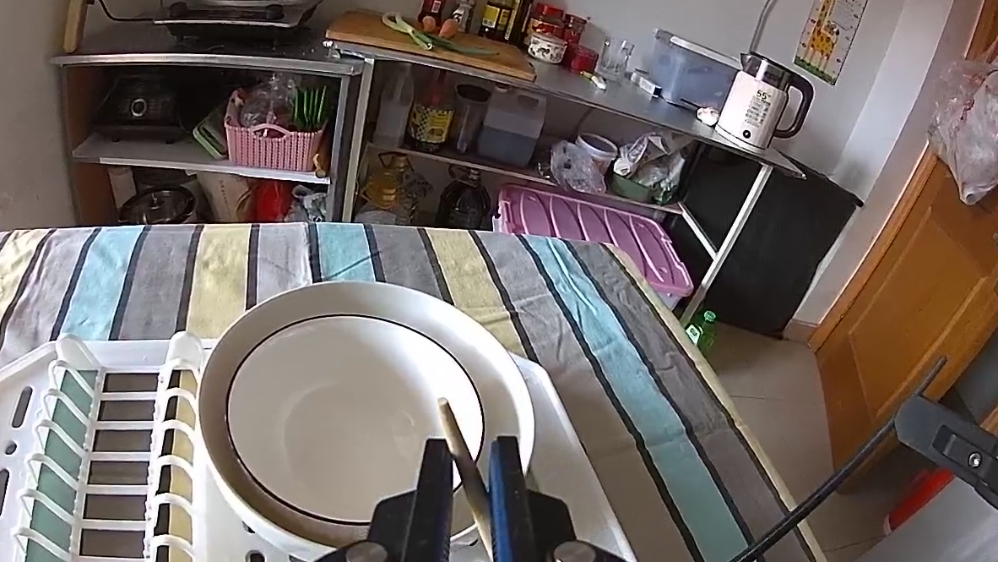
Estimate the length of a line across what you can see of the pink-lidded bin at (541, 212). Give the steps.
Physical size: about 58.4 cm
Opposite edges: (500, 192), (689, 275)
Size in the image = sqrt((689 - 500)^2 + (275 - 192)^2) = 206 px
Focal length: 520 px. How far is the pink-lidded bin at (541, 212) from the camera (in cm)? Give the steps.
Distance from the camera = focal length * physical size / size in the image = 520 * 58.4 / 206 = 147.4 cm
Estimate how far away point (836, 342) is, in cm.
169.8
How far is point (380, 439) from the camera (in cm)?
24.9
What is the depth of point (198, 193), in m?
1.27
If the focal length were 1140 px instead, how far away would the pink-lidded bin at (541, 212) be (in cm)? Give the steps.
Distance from the camera = focal length * physical size / size in the image = 1140 * 58.4 / 206 = 323.2 cm
